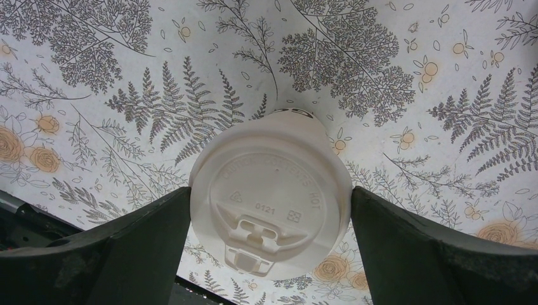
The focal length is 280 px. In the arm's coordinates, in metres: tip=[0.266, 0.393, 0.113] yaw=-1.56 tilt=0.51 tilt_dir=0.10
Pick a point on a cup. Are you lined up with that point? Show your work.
Cup: at (269, 180)
Going straight down, the gripper lands at: (270, 189)
Gap right in the picture ≈ 0.001 m
Gap up in the picture ≈ 0.012 m
Picture right, in the arm's axes = (cos(yaw), sin(yaw)) = (cos(-1.56), sin(-1.56)) = (0.011, -1.000)
Picture up, in the arm's axes = (-sin(yaw), cos(yaw)) = (1.000, 0.011)
Move = gap right × picture right + gap up × picture up = 0.001 × (0.011, -1.000) + 0.012 × (1.000, 0.011) = (0.012, -0.001) m
Target = tip + move = (0.266, 0.393) + (0.012, -0.001) = (0.278, 0.392) m
Distance to move = √(0.012² + (-0.001)²) = 0.012 m
Lined up (within 0.02 m)? 0.012 < 0.02, so yes
